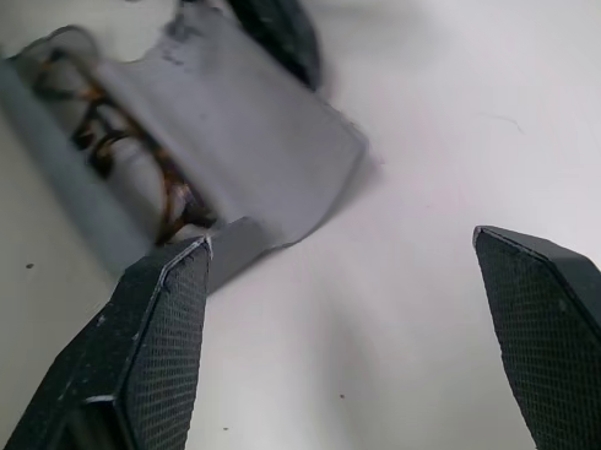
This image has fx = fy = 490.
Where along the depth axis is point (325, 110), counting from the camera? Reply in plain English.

Point (325, 110) lies at roughly 22.8 cm from the camera.

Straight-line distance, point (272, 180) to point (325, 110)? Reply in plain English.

The distance from point (272, 180) to point (325, 110) is 4.1 cm.

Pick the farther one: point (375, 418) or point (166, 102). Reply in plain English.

Measured from the camera, the farther of point (375, 418) and point (166, 102) is point (166, 102).

